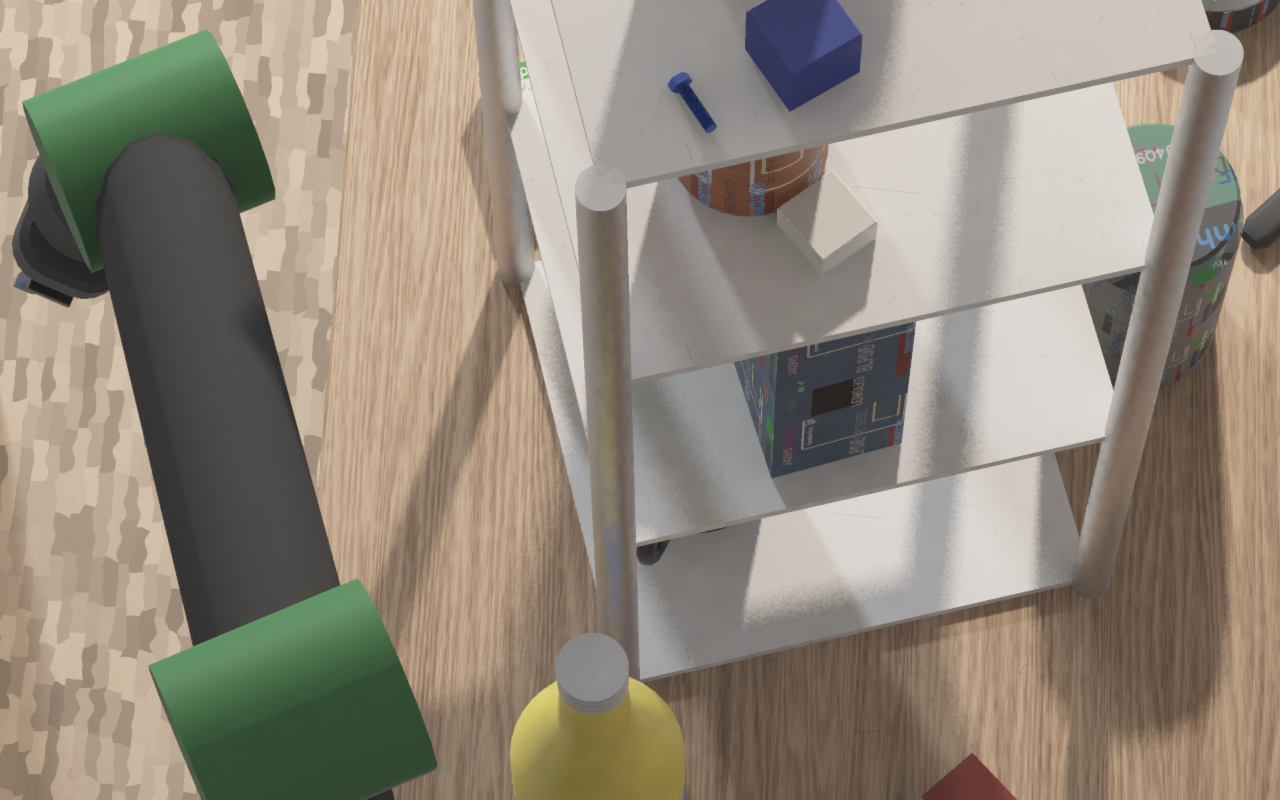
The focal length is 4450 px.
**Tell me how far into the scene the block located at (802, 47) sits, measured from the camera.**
1.61 m

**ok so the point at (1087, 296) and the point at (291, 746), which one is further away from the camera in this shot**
the point at (1087, 296)

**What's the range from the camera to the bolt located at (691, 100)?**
1.63 m

